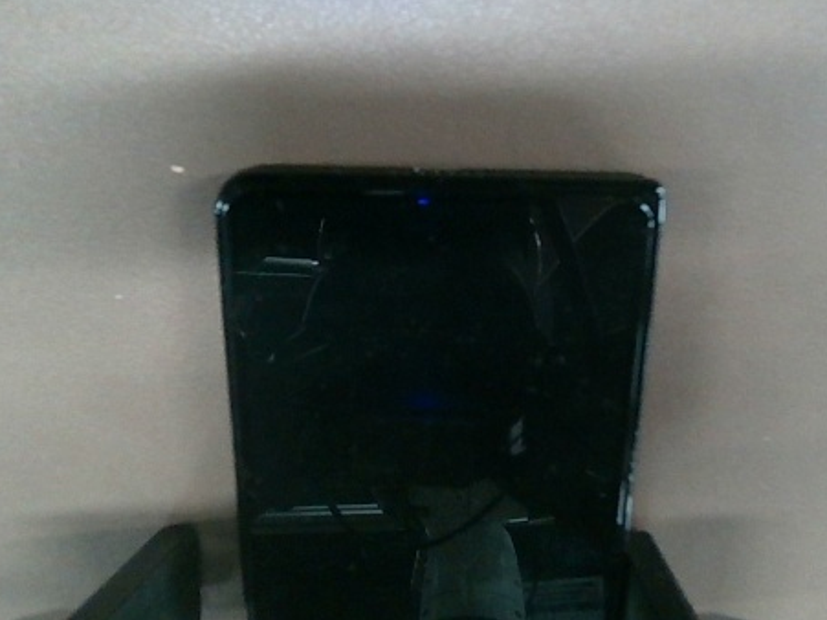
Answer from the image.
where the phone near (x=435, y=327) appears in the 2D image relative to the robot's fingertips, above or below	above
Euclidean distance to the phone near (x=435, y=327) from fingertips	7 cm
